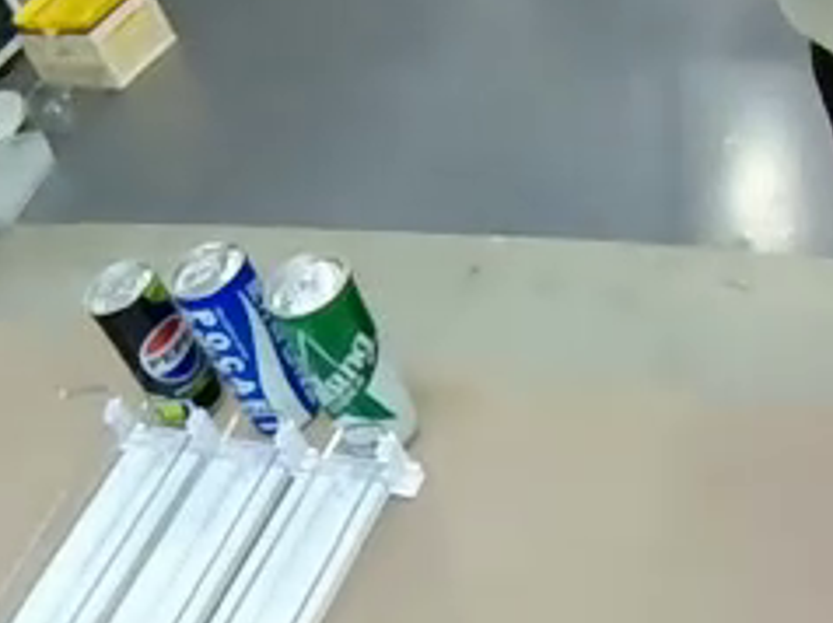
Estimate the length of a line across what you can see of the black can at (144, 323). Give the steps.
True size ≈ 11.2 cm
Edge pixels: (108, 272), (202, 406)
Apparent size = √((202 - 108)² + (406 - 272)²) = 164 px
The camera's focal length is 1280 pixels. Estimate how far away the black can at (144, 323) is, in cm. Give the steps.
Depth = focal length · true size / apparent size = 1280 · 11.2 / 164 = 87.4 cm
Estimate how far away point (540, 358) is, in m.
2.058
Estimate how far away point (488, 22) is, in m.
2.828
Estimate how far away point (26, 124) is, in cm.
339.3
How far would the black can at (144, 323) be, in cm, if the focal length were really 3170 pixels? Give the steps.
Depth = focal length · true size / apparent size = 3170 · 11.2 / 164 = 216.5 cm
